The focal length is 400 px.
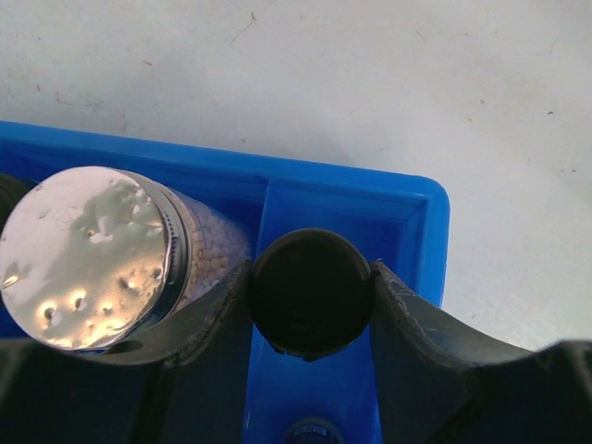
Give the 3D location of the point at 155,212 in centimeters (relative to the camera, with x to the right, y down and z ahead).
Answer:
(-4.3, -0.3, 12.4)

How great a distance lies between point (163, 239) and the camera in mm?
122

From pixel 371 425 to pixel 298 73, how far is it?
246 millimetres

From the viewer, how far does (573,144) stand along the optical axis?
0.258 metres

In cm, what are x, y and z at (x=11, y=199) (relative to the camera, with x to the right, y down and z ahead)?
(-12.2, -1.0, 17.7)

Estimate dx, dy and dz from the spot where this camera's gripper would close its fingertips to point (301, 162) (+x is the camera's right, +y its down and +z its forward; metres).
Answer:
(-0.004, -0.047, 0.044)

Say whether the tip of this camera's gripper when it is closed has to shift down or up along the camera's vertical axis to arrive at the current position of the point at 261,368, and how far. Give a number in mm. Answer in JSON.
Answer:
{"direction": "down", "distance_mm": 77}

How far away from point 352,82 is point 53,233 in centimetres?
22.4

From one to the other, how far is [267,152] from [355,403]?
17.9cm

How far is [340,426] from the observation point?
0.248 meters

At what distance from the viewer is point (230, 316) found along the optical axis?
0.099 m

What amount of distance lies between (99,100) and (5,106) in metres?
0.078

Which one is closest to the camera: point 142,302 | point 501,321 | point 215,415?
point 215,415

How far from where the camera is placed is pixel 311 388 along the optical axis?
0.254m

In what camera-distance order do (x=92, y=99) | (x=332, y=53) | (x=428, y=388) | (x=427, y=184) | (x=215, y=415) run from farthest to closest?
(x=92, y=99) → (x=332, y=53) → (x=427, y=184) → (x=215, y=415) → (x=428, y=388)

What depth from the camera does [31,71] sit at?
0.323 m

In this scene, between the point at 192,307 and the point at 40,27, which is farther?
the point at 40,27

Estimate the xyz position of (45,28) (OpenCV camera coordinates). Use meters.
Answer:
(-0.201, -0.156, 0.328)

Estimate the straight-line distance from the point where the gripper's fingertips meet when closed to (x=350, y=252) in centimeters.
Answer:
2.7

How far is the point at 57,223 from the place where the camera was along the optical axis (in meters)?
0.126

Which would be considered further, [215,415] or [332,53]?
[332,53]

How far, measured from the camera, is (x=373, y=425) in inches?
9.62

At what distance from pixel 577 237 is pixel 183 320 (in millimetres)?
262

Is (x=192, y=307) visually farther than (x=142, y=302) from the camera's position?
No

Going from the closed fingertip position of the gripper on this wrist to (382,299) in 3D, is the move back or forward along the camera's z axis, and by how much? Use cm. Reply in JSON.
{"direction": "back", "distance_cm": 4.0}

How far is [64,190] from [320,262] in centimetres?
8.3

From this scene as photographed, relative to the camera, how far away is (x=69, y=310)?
0.122 metres
